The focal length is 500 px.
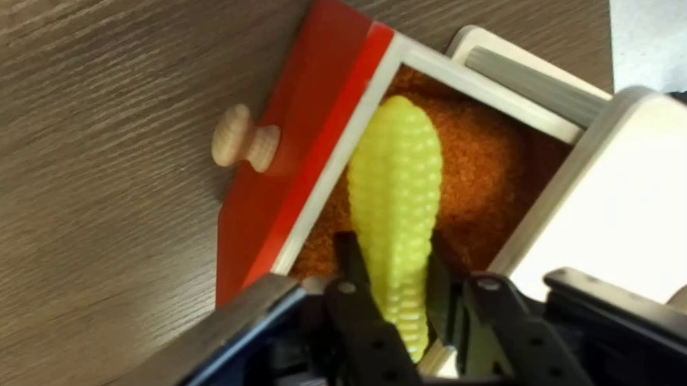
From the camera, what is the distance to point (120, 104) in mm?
220

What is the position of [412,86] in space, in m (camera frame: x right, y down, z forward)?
(0.022, -0.035, 0.169)

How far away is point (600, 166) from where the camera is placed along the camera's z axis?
0.145 metres

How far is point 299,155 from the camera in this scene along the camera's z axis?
0.154 metres

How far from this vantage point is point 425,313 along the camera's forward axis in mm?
163

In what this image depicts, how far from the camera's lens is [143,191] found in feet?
0.793

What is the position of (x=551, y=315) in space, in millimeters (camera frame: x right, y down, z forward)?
(51, 31, 128)

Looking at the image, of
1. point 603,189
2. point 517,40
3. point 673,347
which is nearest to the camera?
point 673,347

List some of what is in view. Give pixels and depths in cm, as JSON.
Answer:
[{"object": "yellow corn", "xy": [394, 177], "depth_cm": 15.2}, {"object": "pulled-out drawer", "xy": [282, 177], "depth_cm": 16.3}]

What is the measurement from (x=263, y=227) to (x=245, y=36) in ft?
0.324

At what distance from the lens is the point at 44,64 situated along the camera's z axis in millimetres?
205

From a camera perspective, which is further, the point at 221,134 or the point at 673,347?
the point at 221,134

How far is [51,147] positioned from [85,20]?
0.060 meters

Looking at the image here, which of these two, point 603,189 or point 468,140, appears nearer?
point 603,189

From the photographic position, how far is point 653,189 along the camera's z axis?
15.2 cm

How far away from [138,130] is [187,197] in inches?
1.60

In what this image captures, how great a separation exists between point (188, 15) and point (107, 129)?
0.208 ft

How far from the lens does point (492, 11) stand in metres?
0.239
